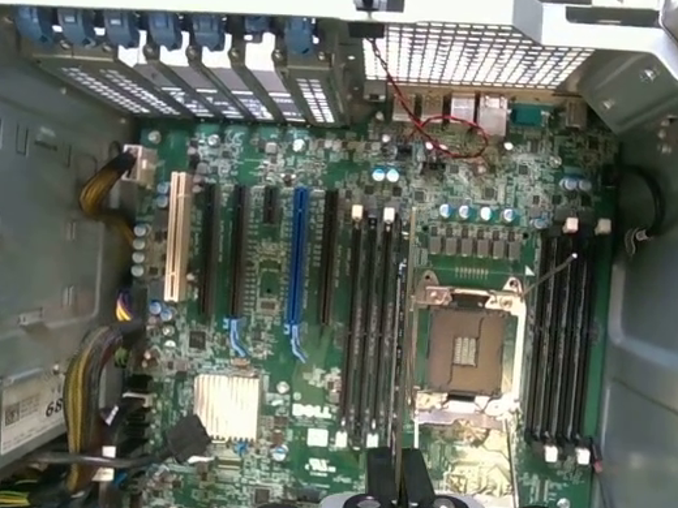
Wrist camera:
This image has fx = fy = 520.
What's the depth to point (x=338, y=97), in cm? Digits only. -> 28.5
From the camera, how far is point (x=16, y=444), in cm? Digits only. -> 26.9
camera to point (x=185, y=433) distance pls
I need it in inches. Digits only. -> 12.1
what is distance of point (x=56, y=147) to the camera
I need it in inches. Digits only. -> 11.2
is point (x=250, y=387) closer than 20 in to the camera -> yep
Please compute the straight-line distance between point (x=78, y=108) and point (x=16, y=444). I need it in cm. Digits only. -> 18.9
